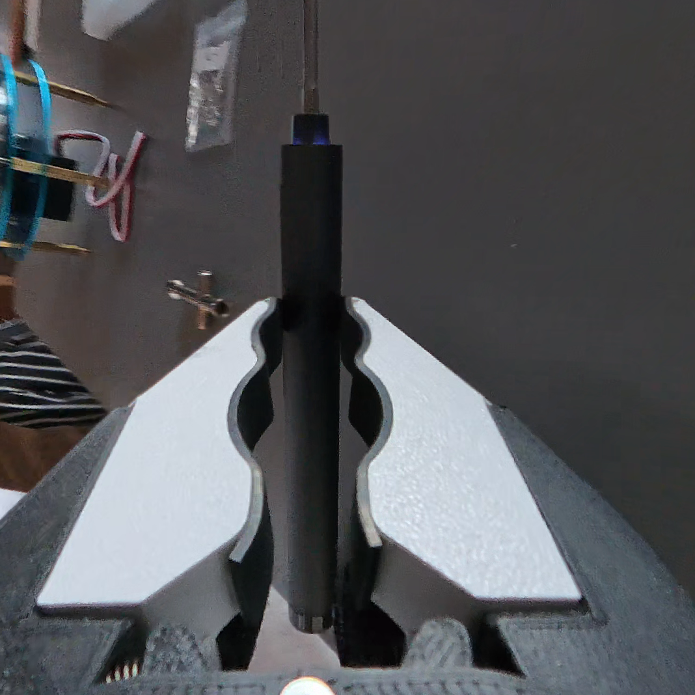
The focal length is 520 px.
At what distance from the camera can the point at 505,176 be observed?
0.142 m

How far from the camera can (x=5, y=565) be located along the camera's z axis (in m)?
0.065

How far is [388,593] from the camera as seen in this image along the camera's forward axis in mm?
72

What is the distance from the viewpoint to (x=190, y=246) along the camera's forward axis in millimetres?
259

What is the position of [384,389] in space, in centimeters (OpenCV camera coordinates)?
(0.6, 0.8, 9.9)

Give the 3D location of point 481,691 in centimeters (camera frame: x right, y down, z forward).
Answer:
(1.3, 3.4, 5.2)

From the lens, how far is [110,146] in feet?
1.092

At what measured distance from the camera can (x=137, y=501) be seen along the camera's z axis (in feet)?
0.246

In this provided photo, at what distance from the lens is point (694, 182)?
0.371 ft

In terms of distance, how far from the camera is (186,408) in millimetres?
93

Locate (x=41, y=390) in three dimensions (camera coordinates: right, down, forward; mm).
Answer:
(-774, 107, 1266)

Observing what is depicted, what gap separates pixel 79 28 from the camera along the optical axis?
37.5cm
